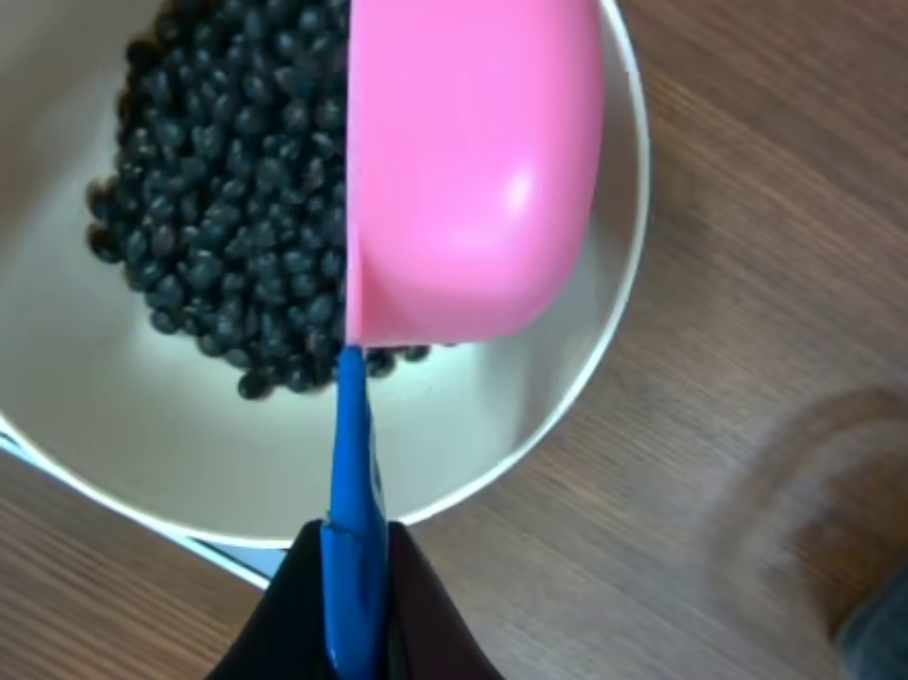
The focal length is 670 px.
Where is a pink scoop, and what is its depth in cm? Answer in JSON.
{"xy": [473, 56], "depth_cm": 9.8}
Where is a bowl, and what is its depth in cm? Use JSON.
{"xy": [204, 461], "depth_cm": 18.6}
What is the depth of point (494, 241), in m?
0.102
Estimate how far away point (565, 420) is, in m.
0.258
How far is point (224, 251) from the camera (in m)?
0.198
